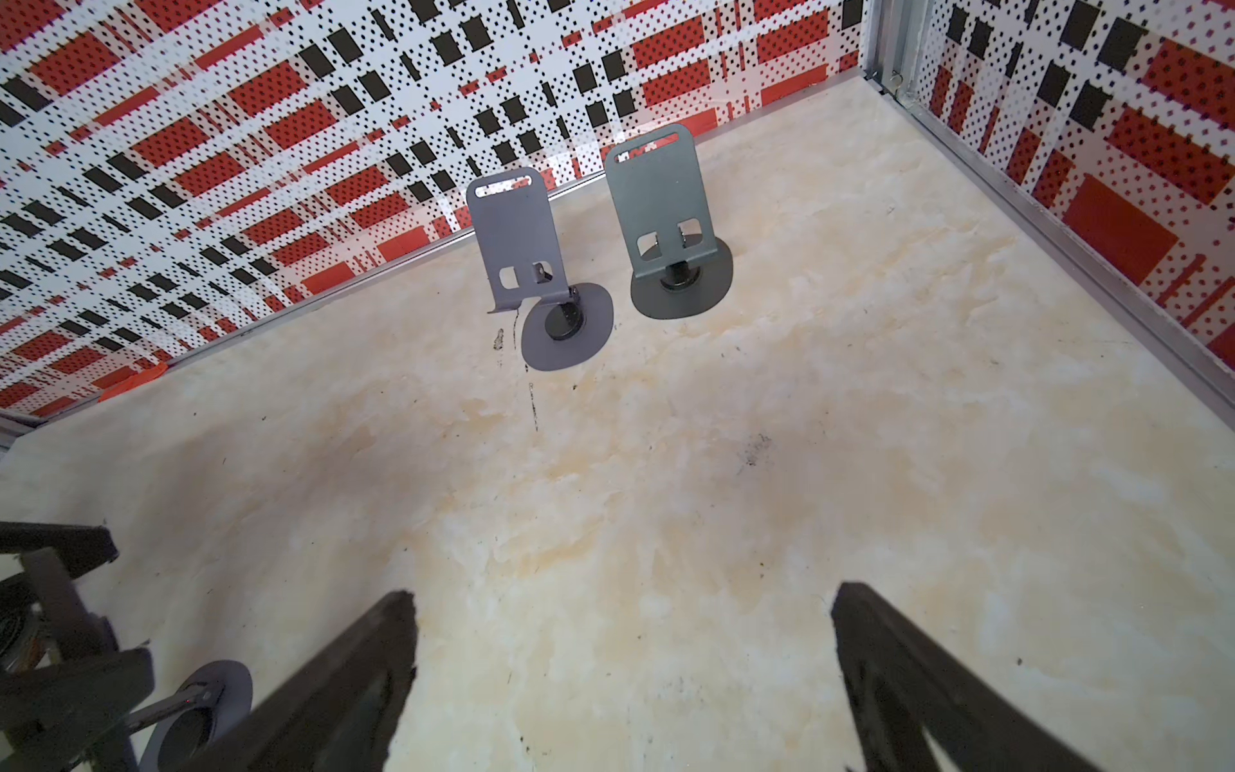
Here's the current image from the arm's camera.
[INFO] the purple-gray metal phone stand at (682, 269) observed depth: 34.3 cm
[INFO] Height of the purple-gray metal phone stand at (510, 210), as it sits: 10.9 cm
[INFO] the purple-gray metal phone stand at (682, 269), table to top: 9.9 cm
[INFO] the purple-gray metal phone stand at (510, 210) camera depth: 28.8 cm
